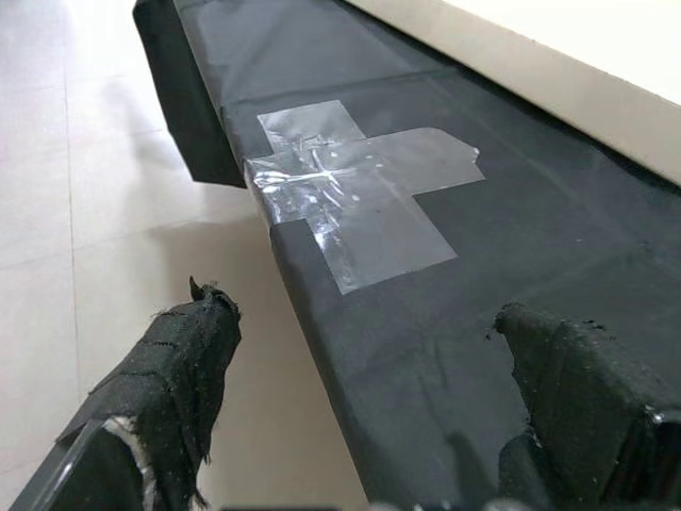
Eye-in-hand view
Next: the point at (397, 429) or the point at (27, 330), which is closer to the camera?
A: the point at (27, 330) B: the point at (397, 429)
B

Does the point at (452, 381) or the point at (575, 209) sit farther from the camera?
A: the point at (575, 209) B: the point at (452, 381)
A

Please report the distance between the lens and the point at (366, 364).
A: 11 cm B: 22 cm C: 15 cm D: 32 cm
C

